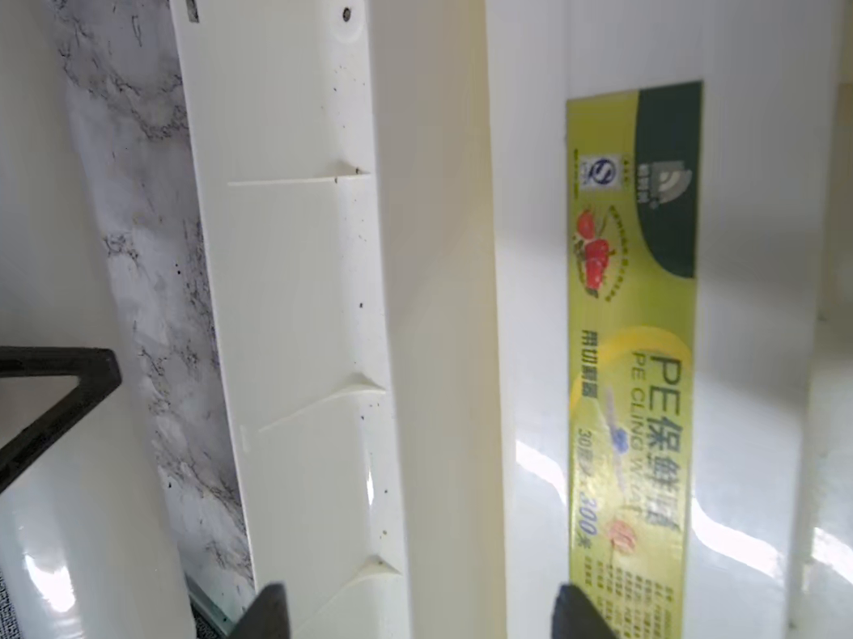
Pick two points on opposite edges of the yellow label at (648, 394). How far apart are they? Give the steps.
Actual span ≈ 2.9 cm
Edges: (570, 394), (692, 394)
Span in the image = 692 − 570 = 122 px
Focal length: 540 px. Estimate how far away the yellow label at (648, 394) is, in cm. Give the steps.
Distance from the camera = focal length × actual span ÷ span in the image = 540 × 2.9 ÷ 122 = 12.8 cm
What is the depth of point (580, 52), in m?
0.125
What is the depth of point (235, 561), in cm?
36.1
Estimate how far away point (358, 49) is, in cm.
21.1
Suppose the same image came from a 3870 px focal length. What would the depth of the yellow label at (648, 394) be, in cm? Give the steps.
Distance from the camera = focal length × actual span ÷ span in the image = 3870 × 2.9 ÷ 122 = 92.0 cm
